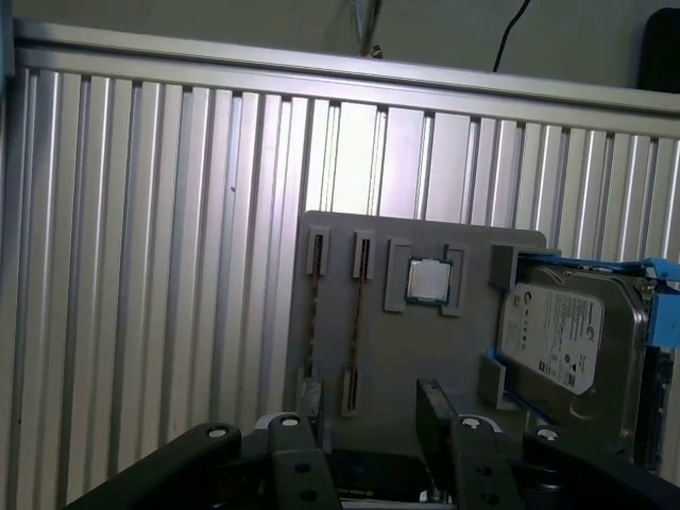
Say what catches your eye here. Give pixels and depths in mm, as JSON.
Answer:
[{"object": "small square processor", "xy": [429, 281], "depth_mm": 333}, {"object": "fixture", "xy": [468, 239], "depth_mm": 344}]

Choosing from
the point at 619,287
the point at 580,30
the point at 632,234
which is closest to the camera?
the point at 619,287

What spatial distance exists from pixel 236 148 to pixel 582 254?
30.6cm

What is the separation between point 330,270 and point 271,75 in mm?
164

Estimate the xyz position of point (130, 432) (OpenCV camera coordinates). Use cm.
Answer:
(-17.6, 14.4, 34.7)

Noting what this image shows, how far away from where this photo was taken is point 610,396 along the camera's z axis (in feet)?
0.723

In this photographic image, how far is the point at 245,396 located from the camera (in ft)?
1.148

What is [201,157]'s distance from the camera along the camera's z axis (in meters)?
0.337

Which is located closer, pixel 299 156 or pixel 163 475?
pixel 163 475

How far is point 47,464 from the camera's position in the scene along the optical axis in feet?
1.133

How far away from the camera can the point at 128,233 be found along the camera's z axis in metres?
0.338

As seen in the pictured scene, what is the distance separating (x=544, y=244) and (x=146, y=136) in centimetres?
33.8

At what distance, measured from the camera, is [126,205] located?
337mm

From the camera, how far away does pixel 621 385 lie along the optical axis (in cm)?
21.4

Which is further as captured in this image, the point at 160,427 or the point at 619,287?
the point at 160,427

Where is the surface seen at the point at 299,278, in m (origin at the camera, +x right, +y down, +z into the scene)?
(-0.034, 0.015, 0.341)

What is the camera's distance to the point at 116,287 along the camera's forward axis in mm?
339

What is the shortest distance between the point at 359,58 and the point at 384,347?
236 millimetres
